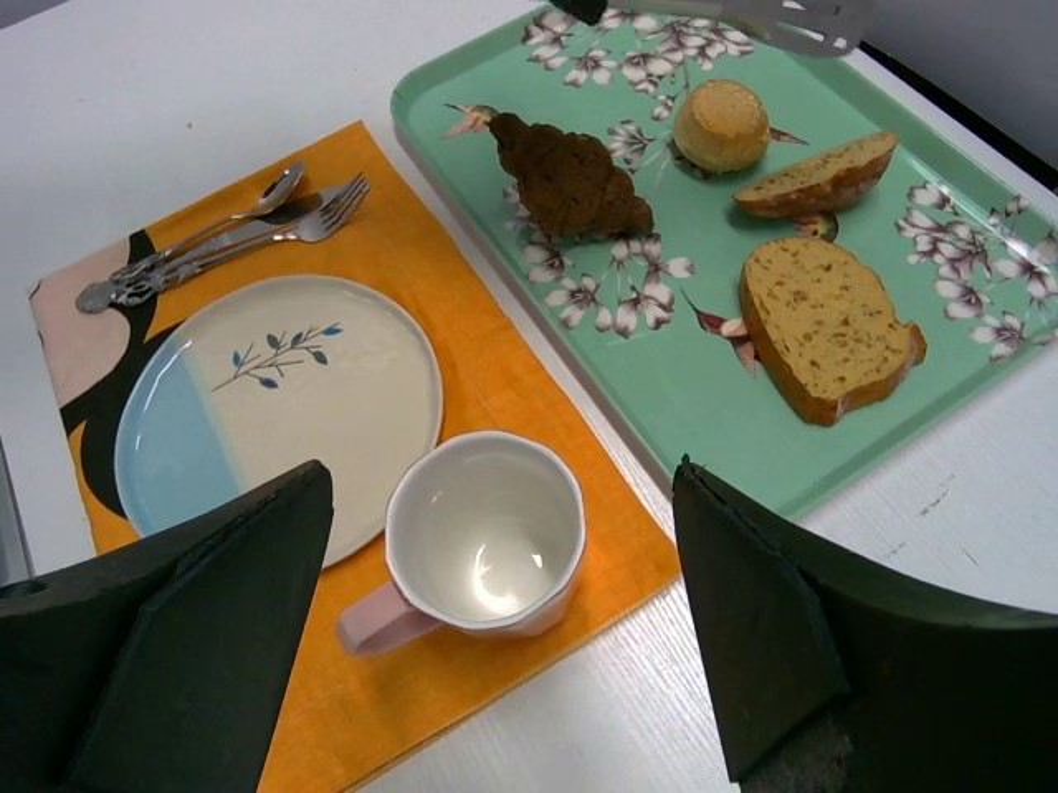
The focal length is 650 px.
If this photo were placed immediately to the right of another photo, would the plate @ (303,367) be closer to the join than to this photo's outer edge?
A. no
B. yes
B
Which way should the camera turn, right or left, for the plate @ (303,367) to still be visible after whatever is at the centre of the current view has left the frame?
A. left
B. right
A
